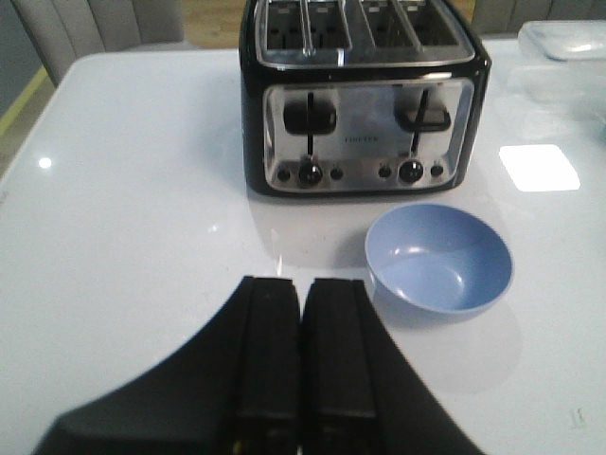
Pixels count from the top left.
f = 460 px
The camera sees the spot at x=579, y=106 at a depth of 28 inches.
The difference in camera distance, the spot at x=304, y=167 minus the spot at x=385, y=429, is 18 inches.
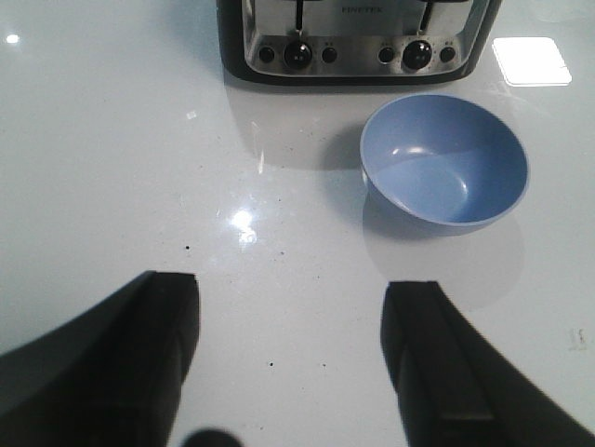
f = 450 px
The camera sees the spot at x=1, y=278 at a depth of 14 inches.
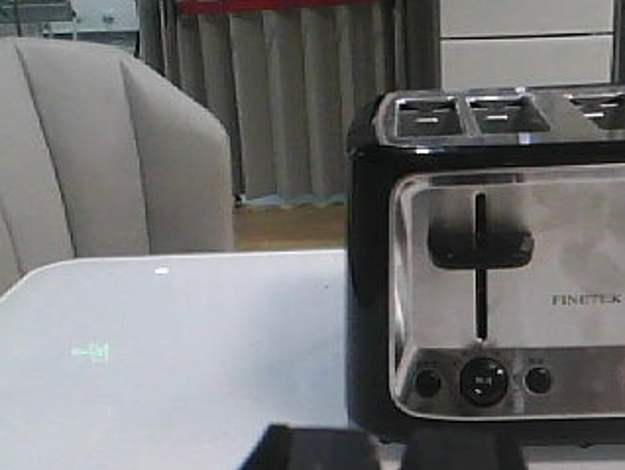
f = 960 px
The camera sees the spot at x=8, y=120 at a depth of 61 inches.
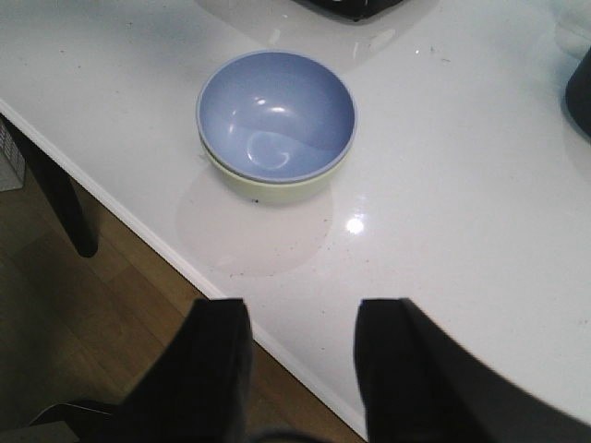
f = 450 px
The camera sees the spot at x=526, y=125 at a depth of 20 inches.
